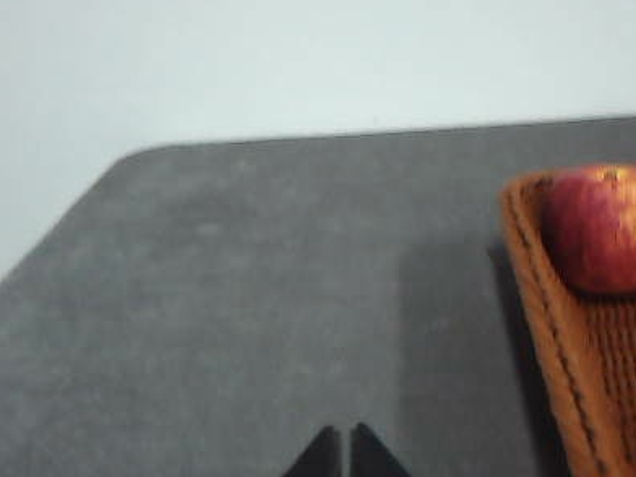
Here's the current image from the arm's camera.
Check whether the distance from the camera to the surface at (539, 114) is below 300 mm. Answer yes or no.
no
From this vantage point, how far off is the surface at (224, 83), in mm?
approx. 729 mm
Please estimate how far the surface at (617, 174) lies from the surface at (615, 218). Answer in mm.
approx. 29 mm
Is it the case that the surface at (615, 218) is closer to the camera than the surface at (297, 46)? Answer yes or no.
yes
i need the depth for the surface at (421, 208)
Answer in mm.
approx. 568 mm
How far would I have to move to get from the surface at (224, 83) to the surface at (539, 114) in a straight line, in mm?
approx. 310 mm
